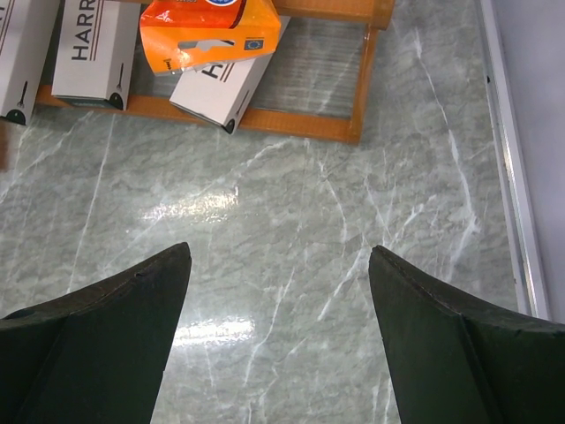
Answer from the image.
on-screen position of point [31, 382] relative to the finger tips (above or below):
below
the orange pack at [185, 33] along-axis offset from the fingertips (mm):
97
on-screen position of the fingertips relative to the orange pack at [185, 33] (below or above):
below
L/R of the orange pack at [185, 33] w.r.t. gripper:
left
